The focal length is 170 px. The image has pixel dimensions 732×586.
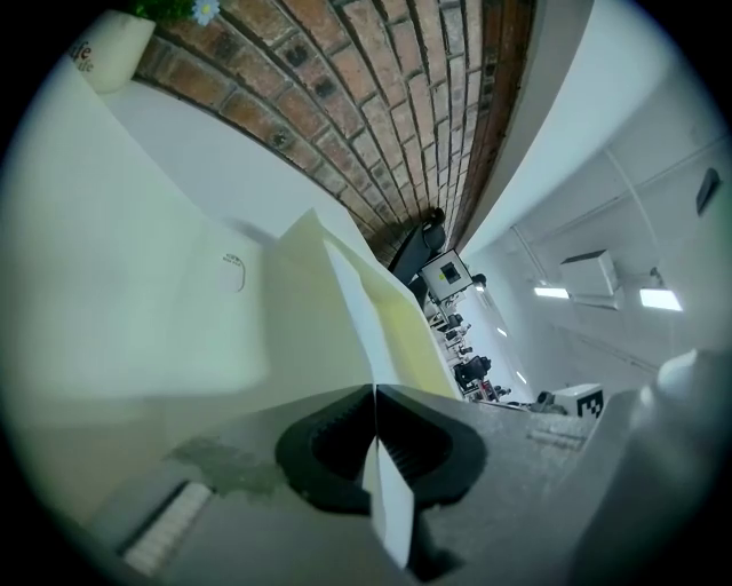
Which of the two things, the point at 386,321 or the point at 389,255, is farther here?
the point at 389,255

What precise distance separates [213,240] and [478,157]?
0.92m

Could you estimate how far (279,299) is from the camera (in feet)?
0.39

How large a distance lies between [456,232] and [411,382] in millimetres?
1745

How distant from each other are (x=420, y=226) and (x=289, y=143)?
0.61m

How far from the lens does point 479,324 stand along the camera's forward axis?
3869mm

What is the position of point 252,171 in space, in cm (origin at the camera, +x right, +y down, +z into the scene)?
(-15.4, -16.5, 16.9)

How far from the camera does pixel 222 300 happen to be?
0.08 m

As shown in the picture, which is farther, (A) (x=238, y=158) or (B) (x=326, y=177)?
(B) (x=326, y=177)

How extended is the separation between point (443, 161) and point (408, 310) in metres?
0.62

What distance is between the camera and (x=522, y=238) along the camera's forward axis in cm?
245.2

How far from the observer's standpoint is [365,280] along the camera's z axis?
0.18 meters

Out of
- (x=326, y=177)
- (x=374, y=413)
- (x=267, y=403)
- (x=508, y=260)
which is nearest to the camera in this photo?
(x=267, y=403)

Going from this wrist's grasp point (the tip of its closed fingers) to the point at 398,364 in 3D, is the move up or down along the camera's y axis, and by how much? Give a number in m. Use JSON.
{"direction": "down", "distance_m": 0.035}

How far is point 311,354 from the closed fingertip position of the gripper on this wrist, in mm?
53

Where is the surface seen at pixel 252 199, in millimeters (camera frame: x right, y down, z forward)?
(-125, -103, 148)

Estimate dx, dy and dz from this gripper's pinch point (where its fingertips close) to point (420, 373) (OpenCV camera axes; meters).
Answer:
(0.057, 0.046, 0.099)

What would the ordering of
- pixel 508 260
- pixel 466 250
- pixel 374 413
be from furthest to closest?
1. pixel 508 260
2. pixel 466 250
3. pixel 374 413

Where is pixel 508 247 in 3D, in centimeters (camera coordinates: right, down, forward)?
(293.5, -104.8, 302.7)

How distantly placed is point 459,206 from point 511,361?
4358 millimetres

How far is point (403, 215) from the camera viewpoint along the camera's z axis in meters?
0.77

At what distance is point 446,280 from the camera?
1.63 metres

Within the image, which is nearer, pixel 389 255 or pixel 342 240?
pixel 342 240

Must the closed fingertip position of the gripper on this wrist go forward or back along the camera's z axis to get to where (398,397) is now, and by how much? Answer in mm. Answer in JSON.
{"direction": "back", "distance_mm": 26}

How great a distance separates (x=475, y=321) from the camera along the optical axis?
154.41 inches

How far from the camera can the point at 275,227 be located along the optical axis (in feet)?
0.53

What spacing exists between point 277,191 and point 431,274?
165.5 centimetres
